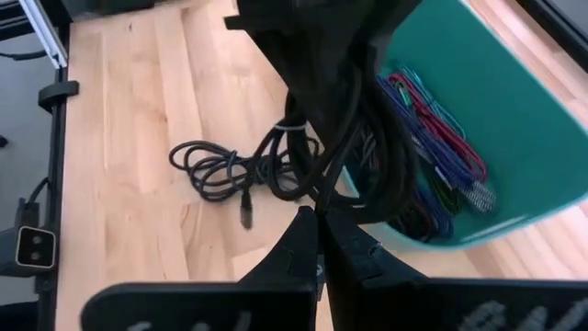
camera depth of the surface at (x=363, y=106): 125 millimeters.
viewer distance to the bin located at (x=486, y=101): 320 millimeters.
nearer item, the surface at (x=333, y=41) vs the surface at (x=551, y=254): The surface at (x=333, y=41).
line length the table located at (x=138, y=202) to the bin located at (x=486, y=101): 422 millimeters.
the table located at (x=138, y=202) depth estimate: 374 millimeters.
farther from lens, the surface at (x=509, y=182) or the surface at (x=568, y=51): The surface at (x=568, y=51).
